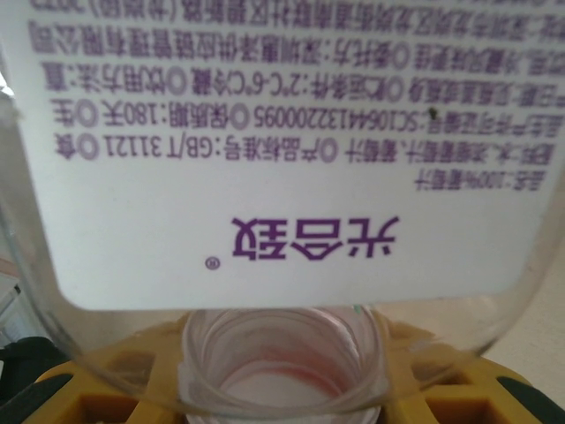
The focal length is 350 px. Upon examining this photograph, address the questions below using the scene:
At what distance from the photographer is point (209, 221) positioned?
59 millimetres

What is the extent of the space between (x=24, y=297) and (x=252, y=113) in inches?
30.09

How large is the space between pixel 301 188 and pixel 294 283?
0.058 ft

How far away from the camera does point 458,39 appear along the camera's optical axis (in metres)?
0.057

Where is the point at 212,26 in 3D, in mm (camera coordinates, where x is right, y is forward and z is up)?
(-10, 52, 28)

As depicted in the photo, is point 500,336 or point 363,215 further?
point 500,336

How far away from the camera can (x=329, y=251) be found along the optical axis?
0.204 ft

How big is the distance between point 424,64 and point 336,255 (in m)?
0.036

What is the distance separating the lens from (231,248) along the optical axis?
0.198ft

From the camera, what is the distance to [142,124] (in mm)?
54

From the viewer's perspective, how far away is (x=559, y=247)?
0.336 m

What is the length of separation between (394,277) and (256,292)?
0.026 meters

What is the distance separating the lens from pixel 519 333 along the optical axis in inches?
12.60

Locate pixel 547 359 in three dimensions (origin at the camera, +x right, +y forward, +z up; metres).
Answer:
(0.235, 0.304, -0.132)

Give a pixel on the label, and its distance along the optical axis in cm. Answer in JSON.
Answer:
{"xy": [291, 132], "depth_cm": 5.7}

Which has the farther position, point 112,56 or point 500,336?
point 500,336

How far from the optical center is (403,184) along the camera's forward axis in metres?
0.061
